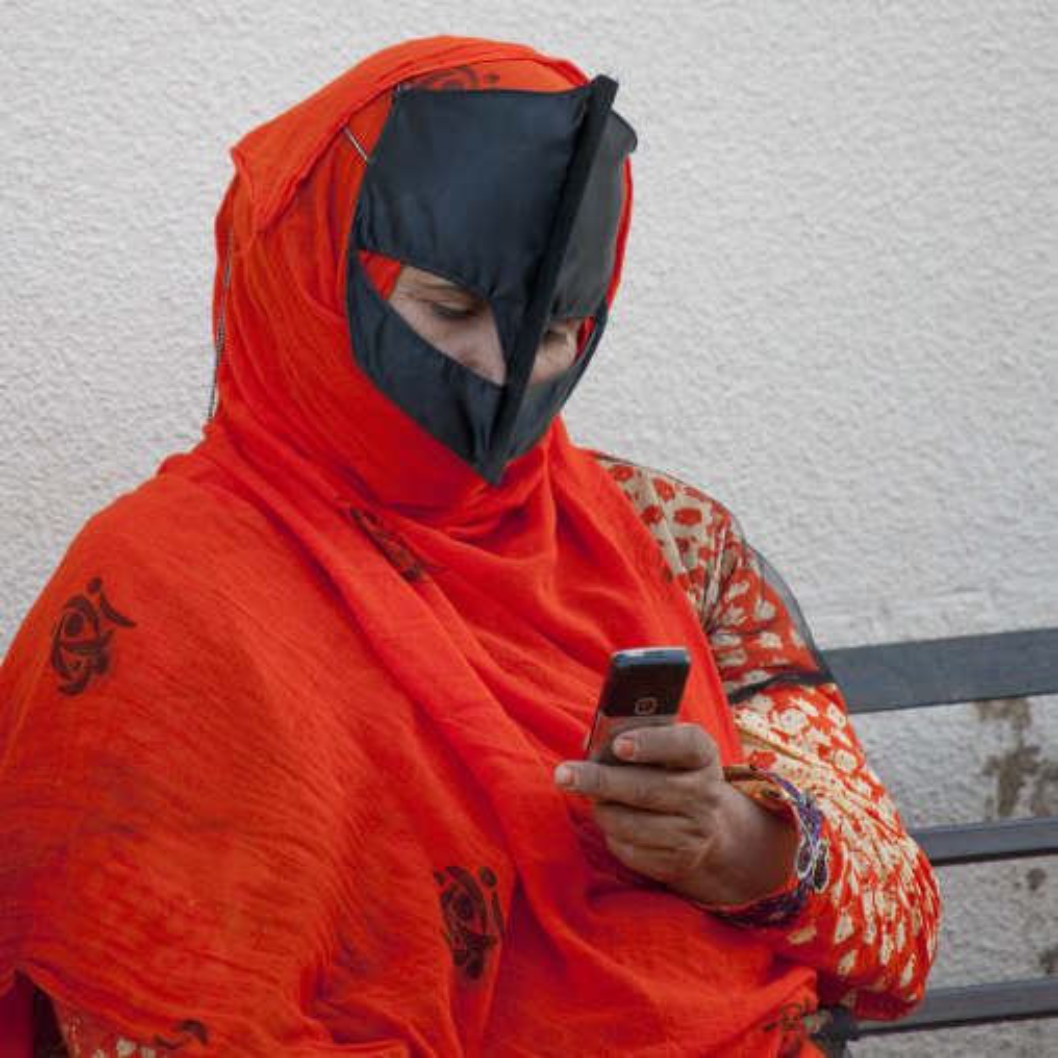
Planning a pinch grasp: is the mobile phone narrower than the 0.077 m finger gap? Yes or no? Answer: yes
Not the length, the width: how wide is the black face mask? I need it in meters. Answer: about 0.193 m
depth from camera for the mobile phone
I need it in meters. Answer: about 0.989 m
